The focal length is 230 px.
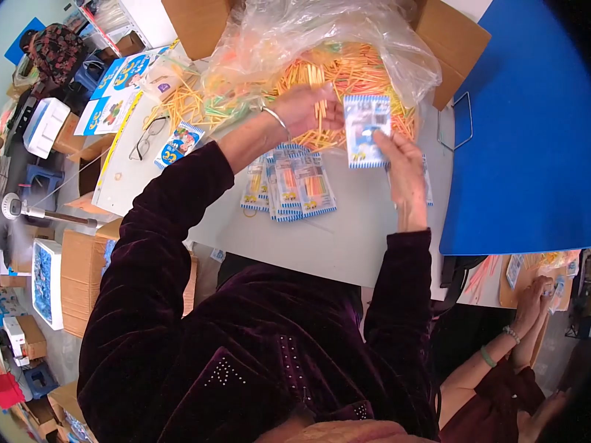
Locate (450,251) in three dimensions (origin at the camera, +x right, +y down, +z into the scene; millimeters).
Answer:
(310, 59, 370)

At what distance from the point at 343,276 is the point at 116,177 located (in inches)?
21.26

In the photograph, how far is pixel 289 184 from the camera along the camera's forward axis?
0.352 meters

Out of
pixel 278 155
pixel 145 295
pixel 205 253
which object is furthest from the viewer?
pixel 205 253

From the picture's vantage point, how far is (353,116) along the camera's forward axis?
287 mm

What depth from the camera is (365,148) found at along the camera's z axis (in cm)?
30.8

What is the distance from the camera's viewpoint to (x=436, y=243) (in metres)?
0.377

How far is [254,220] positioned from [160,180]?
0.177 metres

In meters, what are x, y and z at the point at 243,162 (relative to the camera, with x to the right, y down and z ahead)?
(-0.068, -0.079, 0.289)

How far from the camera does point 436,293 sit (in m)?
0.366

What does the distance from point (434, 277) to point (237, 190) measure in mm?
409

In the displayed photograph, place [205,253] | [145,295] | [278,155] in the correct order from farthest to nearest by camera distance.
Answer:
[205,253]
[278,155]
[145,295]

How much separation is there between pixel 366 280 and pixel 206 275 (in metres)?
0.871

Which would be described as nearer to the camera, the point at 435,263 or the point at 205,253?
the point at 435,263

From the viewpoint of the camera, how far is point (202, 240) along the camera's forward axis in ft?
1.248

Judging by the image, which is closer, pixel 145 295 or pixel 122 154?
pixel 145 295

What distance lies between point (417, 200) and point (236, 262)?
1.478 ft

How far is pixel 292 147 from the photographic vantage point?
36.9 centimetres

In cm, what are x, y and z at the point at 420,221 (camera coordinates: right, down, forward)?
(17.6, 0.0, 28.5)

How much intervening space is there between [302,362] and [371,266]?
0.228m

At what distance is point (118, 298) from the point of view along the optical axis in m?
0.163

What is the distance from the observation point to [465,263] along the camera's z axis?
377mm

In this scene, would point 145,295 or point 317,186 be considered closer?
point 145,295
